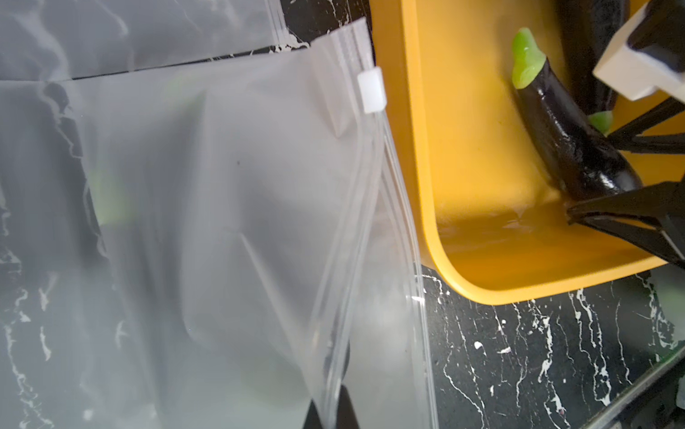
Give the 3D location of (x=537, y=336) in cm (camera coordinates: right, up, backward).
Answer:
(17.6, -10.5, -27.8)

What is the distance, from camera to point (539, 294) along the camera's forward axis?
184 mm

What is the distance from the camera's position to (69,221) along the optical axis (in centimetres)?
16.3

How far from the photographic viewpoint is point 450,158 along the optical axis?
0.782ft

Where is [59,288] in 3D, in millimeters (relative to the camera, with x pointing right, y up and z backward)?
(-157, -38, -161)

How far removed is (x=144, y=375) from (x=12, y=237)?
0.325 ft

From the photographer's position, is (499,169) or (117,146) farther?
(499,169)

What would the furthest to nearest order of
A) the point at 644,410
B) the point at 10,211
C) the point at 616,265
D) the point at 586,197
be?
the point at 644,410
the point at 586,197
the point at 616,265
the point at 10,211

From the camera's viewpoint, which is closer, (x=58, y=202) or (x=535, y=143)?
(x=58, y=202)

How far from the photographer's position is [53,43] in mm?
162

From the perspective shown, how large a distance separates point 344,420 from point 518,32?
267 mm

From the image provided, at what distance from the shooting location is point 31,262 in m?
0.157

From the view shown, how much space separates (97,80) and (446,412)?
0.324 metres

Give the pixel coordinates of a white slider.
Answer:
[372, 92]

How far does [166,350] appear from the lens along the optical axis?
0.576ft

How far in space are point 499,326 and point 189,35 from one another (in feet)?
1.010

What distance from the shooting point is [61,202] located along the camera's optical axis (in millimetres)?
162

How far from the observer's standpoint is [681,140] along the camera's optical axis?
205 mm
